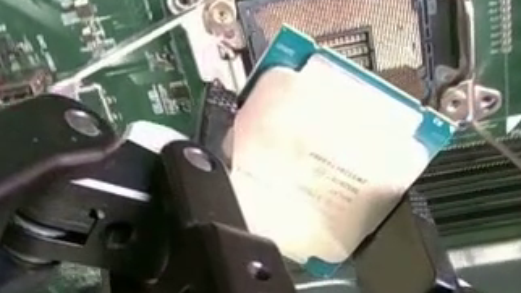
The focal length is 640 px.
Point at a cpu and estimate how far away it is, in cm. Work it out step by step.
Position in the image: (340, 149)
Endpoints: (238, 109), (396, 204)
Size in pixels = sqrt((396 - 238)**2 + (204 - 109)**2) = 184 px
Real size ~ 4.4 cm
Distance = focal length * real size / size in pixels = 640 * 4.4 / 184 = 15.3 cm
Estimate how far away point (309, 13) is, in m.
0.204
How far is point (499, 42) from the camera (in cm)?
20.9
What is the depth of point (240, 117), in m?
0.139
